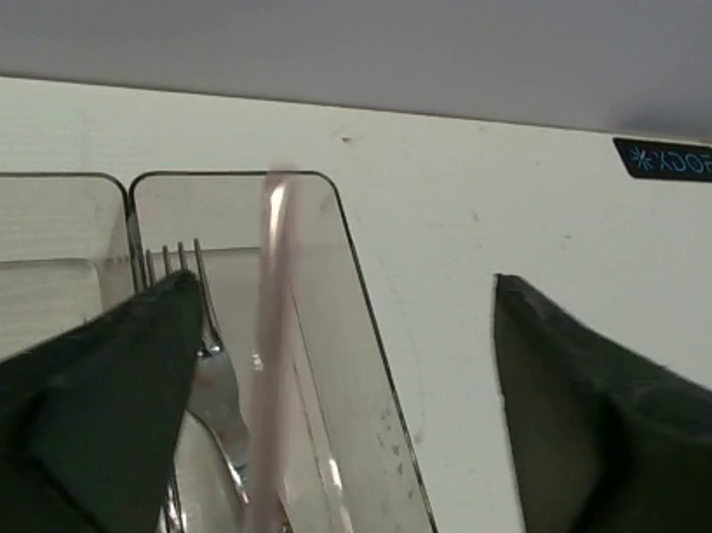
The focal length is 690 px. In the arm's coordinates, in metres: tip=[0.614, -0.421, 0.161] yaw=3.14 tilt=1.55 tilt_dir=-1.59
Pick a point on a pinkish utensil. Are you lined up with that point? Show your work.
Pinkish utensil: pixel (274, 344)
Spot straight below the gripper: (195, 462)
Offset right in the picture: about 0.023 m
Offset up in the picture: about 0.051 m
Picture right, in the arm's axes = (cos(yaw), sin(yaw)) = (cos(3.14), sin(3.14)) = (-1.000, 0.002)
Picture up, in the arm's axes = (-sin(yaw), cos(yaw)) = (-0.002, -1.000)
Move = offset right * picture right + offset up * picture up = 0.023 * (-1.000, 0.002) + 0.051 * (-0.002, -1.000) = (-0.023, -0.051) m
Target = tip + move = (0.614, -0.421) + (-0.023, -0.051) = (0.591, -0.472) m
Distance to move = sqrt((-0.023)^2 + (-0.051)^2) = 0.056 m
Lined up (within 0.02 m)? 0.056 >= 0.02, so no
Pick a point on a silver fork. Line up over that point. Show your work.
Silver fork: pixel (218, 396)
Spot straight below the gripper: (195, 462)
Offset right in the picture: about 0.004 m
Offset up in the picture: about 0.025 m
Picture right, in the arm's axes = (cos(yaw), sin(yaw)) = (cos(3.14), sin(3.14)) = (-1.000, 0.002)
Picture up, in the arm's axes = (-sin(yaw), cos(yaw)) = (-0.002, -1.000)
Move = offset right * picture right + offset up * picture up = 0.004 * (-1.000, 0.002) + 0.025 * (-0.002, -1.000) = (-0.004, -0.025) m
Target = tip + move = (0.614, -0.421) + (-0.004, -0.025) = (0.610, -0.446) m
Distance to move = sqrt((-0.004)^2 + (-0.025)^2) = 0.025 m
Already lined up (within 0.02 m)? 0.025 >= 0.02, so no
